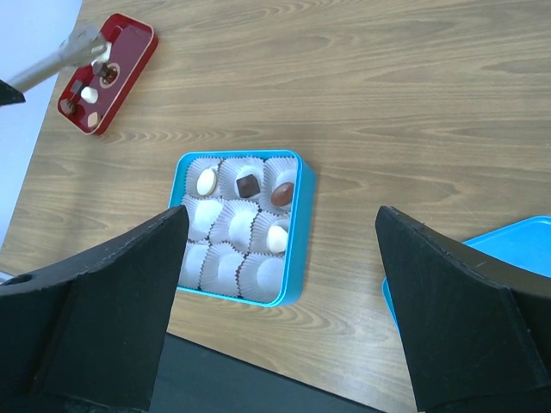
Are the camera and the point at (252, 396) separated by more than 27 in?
No.
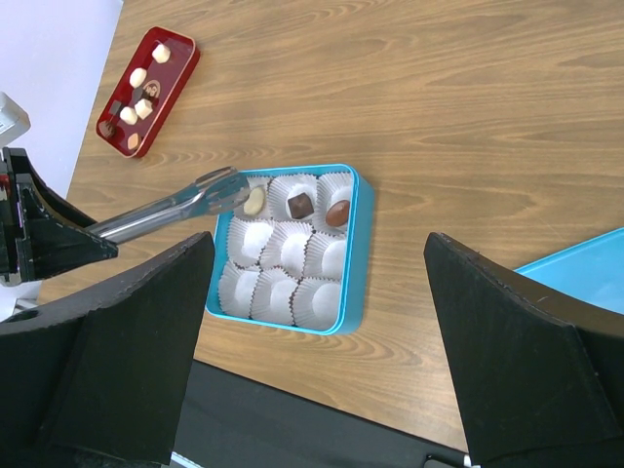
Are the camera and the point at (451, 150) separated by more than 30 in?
No.
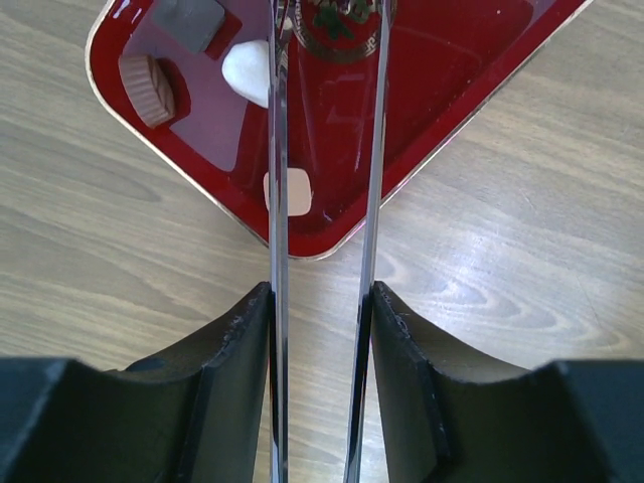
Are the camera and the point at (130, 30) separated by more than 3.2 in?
Yes.
